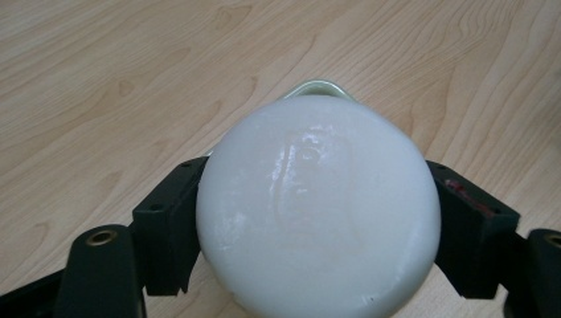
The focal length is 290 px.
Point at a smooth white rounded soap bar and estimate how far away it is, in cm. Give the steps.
Pixel: (318, 208)
Edges: (197, 206), (438, 206)
Size in the image = 438 - 197 = 241 px
Actual size: about 6.1 cm
Distance from the camera = focal length * actual size / size in the image = 290 * 6.1 / 241 = 7.3 cm
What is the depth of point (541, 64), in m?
0.23
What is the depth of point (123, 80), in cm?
21.8
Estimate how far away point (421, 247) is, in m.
0.07
